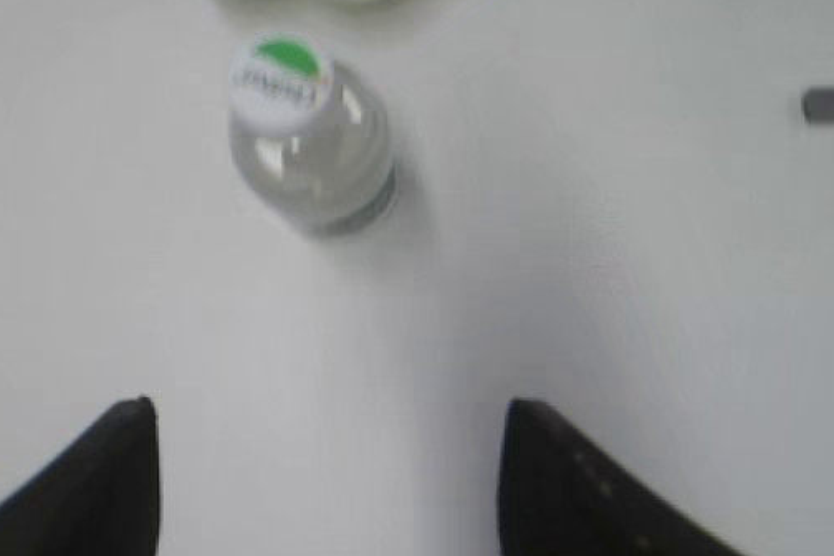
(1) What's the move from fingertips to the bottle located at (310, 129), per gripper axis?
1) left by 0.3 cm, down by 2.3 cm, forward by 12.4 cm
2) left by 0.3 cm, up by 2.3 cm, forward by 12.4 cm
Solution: 2
